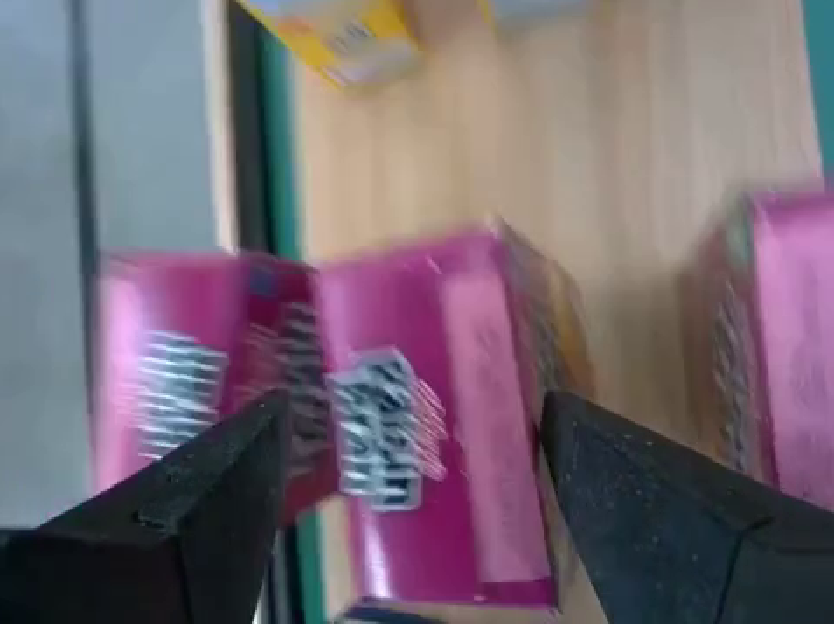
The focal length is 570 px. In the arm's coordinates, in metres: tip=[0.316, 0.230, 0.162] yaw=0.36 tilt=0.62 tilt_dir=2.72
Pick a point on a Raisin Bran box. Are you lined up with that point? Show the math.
Raisin Bran box: at (450, 315)
Where the gripper would land, going straight down: (419, 413)
Gap right in the picture ≈ 0.008 m
Gap up in the picture ≈ 0.018 m
Picture right, in the arm's axes = (cos(yaw), sin(yaw)) = (cos(0.36), sin(0.36)) = (0.936, 0.352)
Picture up, in the arm's axes = (-sin(yaw), cos(yaw)) = (-0.352, 0.936)
Move = gap right · picture right + gap up · picture up = 0.008 · (0.936, 0.352) + 0.018 · (-0.352, 0.936) = (0.001, 0.020) m
Goal = tip + move = (0.316, 0.230) + (0.001, 0.020) = (0.317, 0.250) m
Length of the move = √(0.001² + 0.020²) = 0.02002 m
Lined up (within 0.02 m)? 0.02002 ≥ 0.02, so no
